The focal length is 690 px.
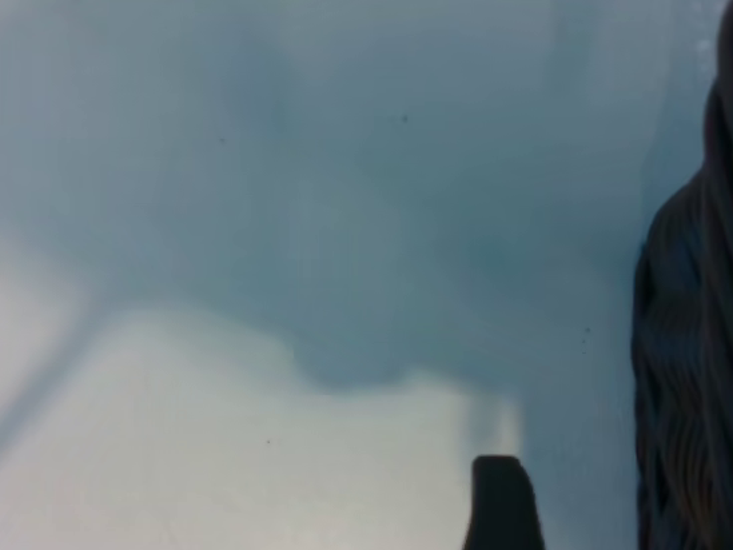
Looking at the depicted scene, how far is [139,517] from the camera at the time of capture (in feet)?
0.49

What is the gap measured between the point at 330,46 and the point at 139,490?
0.10m

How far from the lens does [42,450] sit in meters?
0.15

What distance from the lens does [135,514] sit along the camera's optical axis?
15.0cm

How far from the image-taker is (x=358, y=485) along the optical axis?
15.1cm

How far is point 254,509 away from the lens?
0.493ft

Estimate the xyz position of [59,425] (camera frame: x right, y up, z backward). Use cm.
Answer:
(-6.5, -3.2, -14.9)

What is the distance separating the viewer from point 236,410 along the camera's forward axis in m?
0.15

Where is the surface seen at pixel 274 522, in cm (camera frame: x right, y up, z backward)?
(-2.0, -5.4, -15.0)

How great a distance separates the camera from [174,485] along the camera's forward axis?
15.0 centimetres

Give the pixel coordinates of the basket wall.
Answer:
[721,370]

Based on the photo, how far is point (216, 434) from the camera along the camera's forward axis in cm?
15.0
